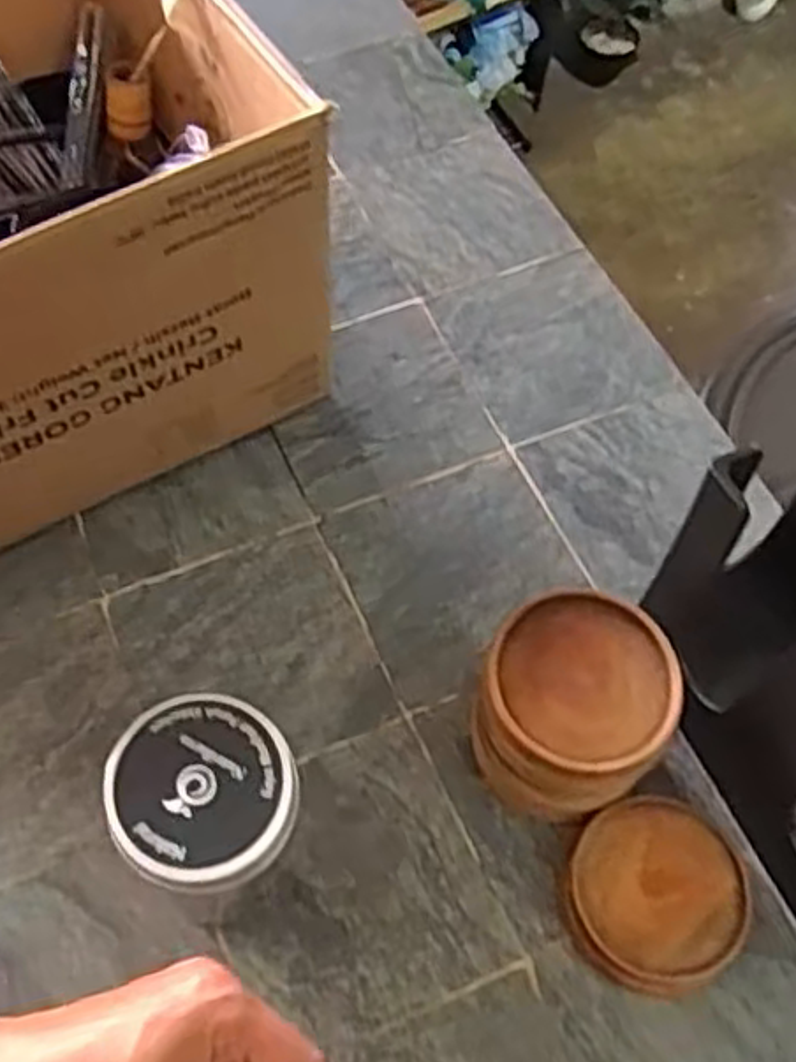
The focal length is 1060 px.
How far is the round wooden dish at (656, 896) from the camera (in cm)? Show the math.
Edges: (659, 795), (660, 998)
Real size ~ 11.1 cm
Size in the image = sqrt((660 - 659)**2 + (998 - 795)**2) = 203 px
Depth = focal length * real size / size in the image = 1060 * 11.1 / 203 = 58.0 cm
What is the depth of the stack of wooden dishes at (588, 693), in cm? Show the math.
Edges: (566, 589), (566, 823)
Real size ~ 13.0 cm
Size in the image = 823 - 589 = 234 px
Depth = focal length * real size / size in the image = 1060 * 13.0 / 234 = 58.9 cm
